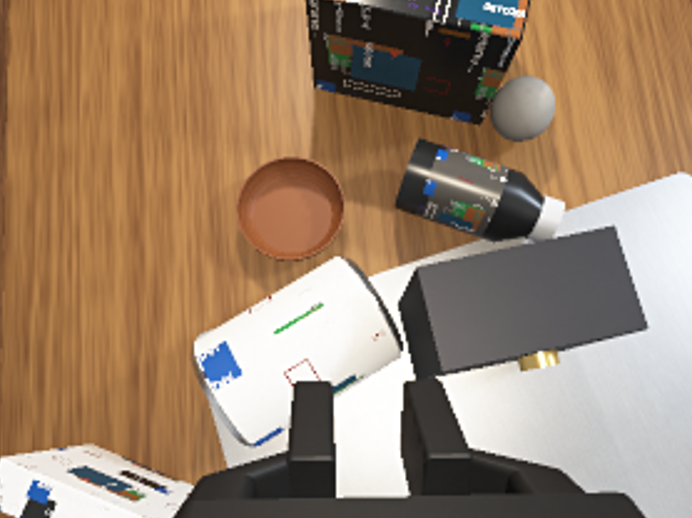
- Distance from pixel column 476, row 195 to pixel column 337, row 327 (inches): 5.0
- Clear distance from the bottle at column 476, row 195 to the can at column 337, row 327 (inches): 2.1
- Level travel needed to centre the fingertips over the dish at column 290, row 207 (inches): 5.6
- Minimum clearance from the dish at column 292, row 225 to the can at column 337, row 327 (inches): 0.7
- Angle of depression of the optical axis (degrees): 74
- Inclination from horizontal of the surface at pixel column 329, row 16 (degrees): 90
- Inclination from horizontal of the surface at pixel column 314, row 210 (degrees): 1
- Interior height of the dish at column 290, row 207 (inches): 0.6
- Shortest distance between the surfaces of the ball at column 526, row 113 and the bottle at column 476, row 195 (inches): 1.2
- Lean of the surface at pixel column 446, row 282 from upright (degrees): 90
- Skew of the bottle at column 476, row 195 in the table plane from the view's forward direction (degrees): 70
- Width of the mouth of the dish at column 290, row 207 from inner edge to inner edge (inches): 2.9
